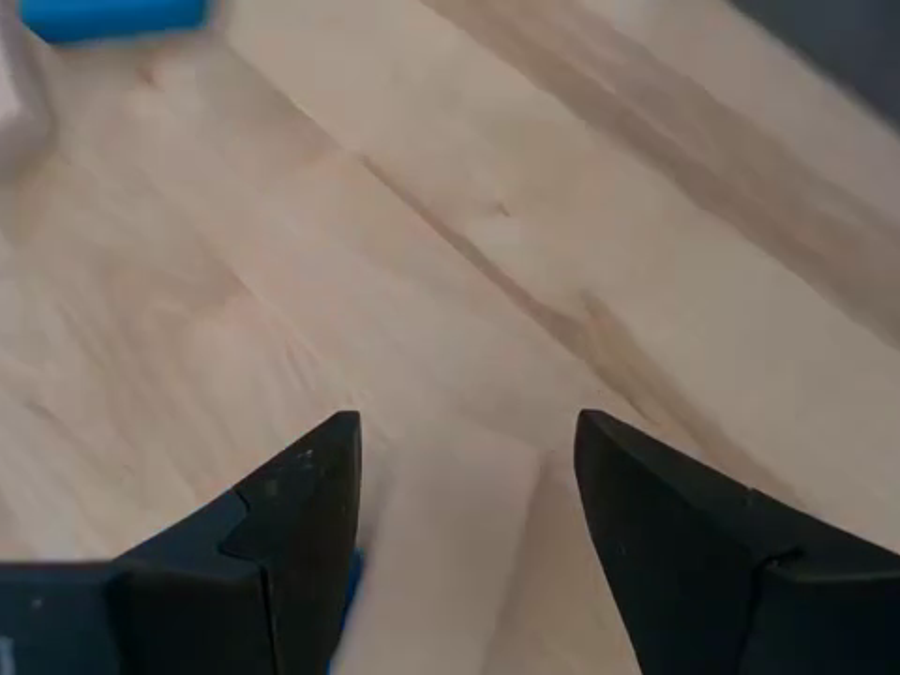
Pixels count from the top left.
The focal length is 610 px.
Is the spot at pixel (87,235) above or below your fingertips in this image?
above

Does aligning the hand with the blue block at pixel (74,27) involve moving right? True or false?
false

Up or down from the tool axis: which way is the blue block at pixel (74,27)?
up

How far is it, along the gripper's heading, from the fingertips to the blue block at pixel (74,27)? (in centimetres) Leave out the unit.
11.8

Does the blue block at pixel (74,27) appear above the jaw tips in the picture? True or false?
true

